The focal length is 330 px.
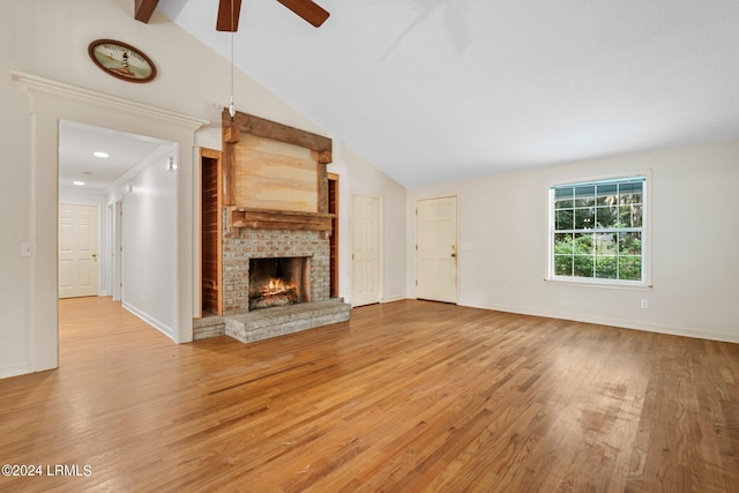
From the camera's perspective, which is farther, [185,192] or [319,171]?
[319,171]

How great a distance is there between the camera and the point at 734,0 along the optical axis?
2359 mm

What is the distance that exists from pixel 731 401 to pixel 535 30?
3.24 m

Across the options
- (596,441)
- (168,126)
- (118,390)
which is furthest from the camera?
(168,126)

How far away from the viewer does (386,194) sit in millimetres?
6547

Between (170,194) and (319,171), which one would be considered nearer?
(170,194)

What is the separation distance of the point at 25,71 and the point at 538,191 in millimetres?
6193

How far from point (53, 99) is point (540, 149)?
17.9ft

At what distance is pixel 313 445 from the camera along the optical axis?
1.86m

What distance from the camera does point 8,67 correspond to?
112 inches

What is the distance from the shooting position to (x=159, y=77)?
3699 millimetres

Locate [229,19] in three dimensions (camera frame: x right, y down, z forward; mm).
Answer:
(-1060, -1719, 2525)

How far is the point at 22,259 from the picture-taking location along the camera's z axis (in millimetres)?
2893

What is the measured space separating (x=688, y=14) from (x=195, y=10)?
4.52 m

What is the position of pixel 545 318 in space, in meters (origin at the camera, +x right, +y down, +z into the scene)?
(2.70, 1.10, 5.13)

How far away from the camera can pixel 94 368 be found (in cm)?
301

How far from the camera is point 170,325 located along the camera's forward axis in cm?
400

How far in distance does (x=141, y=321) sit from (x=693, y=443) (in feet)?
19.5

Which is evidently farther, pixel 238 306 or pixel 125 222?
pixel 125 222

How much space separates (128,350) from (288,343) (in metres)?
1.64

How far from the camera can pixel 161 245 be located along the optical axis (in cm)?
423

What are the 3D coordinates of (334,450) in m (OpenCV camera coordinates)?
(-0.19, 1.11, 1.81)

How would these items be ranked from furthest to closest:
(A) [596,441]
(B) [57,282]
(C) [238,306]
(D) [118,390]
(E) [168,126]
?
(C) [238,306]
(E) [168,126]
(B) [57,282]
(D) [118,390]
(A) [596,441]
